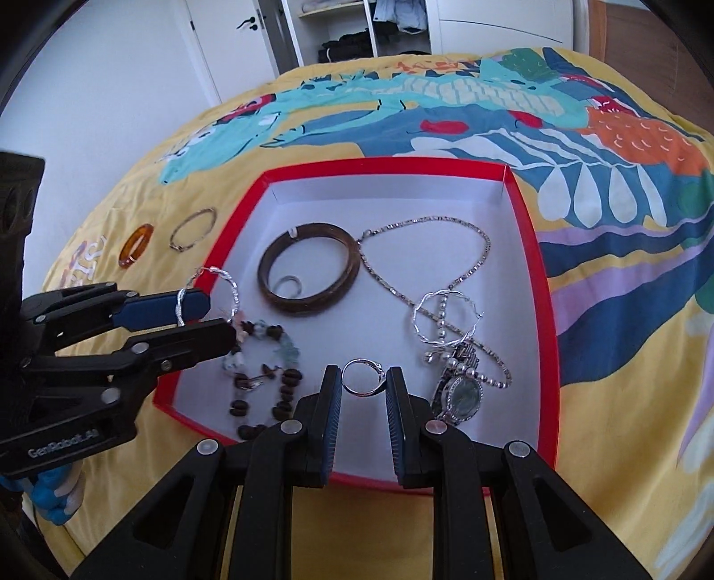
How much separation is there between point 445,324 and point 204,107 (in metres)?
2.634

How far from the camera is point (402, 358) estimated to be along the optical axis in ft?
0.483

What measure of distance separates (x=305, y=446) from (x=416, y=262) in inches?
5.42

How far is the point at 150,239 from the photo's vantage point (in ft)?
0.919

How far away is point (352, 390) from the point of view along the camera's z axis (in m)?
0.134

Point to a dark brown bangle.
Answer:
(308, 270)

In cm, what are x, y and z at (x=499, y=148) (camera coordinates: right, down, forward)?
(13.9, -15.9, 22.2)

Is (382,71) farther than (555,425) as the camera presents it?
Yes

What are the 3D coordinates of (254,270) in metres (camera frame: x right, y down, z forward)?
(-0.084, -0.027, 0.201)

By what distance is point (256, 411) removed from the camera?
143 mm

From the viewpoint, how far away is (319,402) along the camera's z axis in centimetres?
9.2

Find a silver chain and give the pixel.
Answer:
[487, 245]

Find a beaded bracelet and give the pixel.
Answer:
(263, 361)

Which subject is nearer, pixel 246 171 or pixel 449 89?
pixel 246 171

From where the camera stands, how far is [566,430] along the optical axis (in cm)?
10.1

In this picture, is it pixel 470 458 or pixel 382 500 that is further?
pixel 382 500

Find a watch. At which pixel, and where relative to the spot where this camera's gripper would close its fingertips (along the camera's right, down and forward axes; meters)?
(462,392), offset (0.048, 0.007, -0.005)

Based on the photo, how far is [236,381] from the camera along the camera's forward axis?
0.503 ft

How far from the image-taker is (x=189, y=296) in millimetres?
130

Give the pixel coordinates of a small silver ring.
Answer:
[361, 379]

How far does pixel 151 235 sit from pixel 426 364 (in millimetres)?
371

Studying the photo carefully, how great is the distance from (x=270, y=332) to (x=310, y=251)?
0.229 feet
